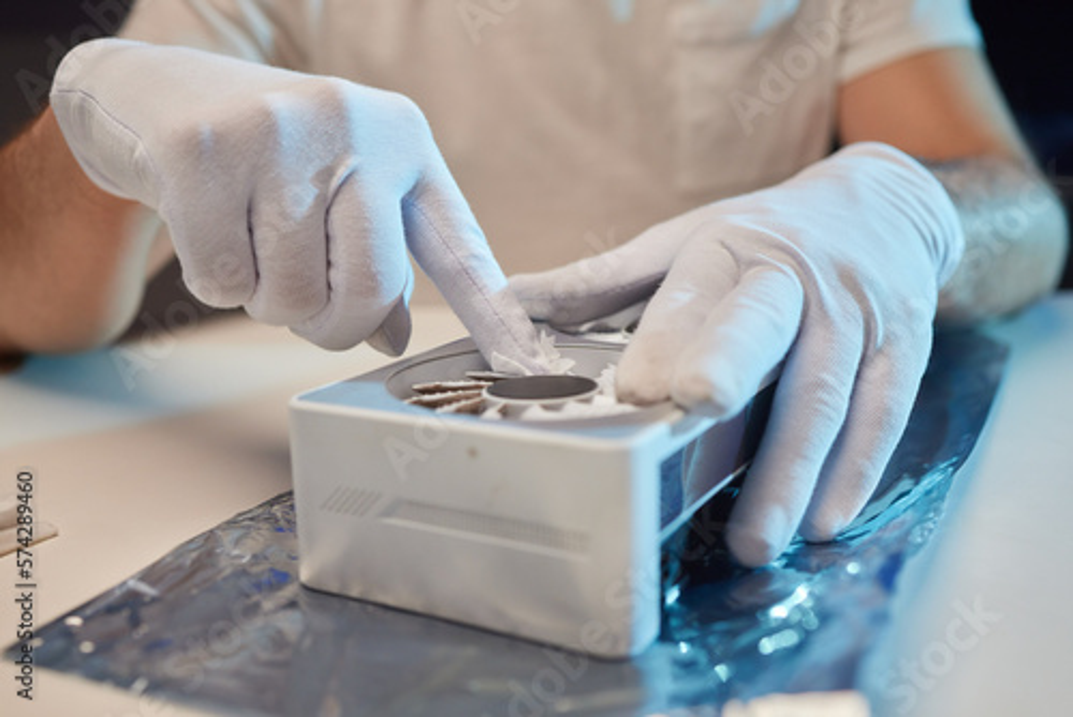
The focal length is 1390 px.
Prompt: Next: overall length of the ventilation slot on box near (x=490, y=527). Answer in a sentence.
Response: Tip to tip, the ventilation slot on box near (x=490, y=527) measures about 60 mm.

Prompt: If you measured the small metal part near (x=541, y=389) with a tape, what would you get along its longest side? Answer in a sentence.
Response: The estimate for the length of the small metal part near (x=541, y=389) is 39 mm.

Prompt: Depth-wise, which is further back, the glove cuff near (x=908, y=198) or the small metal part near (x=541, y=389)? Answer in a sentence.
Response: When the glove cuff near (x=908, y=198) and the small metal part near (x=541, y=389) are compared by camera distance, the farther is the glove cuff.

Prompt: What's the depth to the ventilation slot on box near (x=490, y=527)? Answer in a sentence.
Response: The depth of the ventilation slot on box near (x=490, y=527) is 431 mm.

